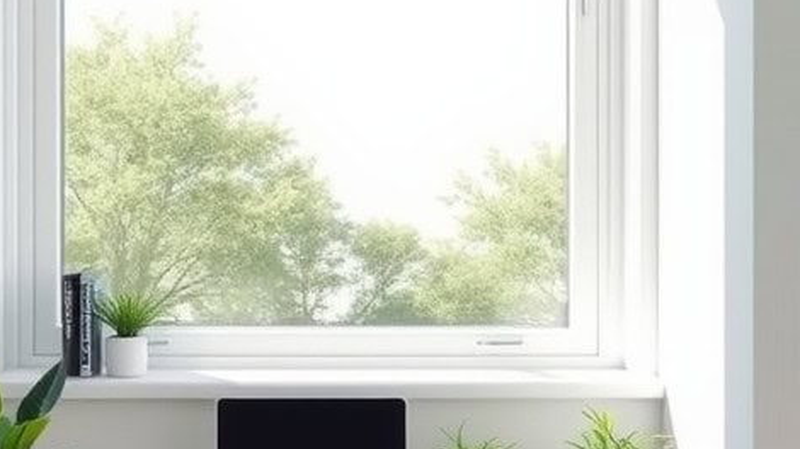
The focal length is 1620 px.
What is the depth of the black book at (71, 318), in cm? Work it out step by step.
Edge pixels: (71, 272), (69, 377)
Actual span ≈ 21.8 cm
Span in the image = sqrt((71 - 69)^2 + (377 - 272)^2) = 105 px
Depth = focal length * actual span / span in the image = 1620 * 21.8 / 105 = 336.3 cm
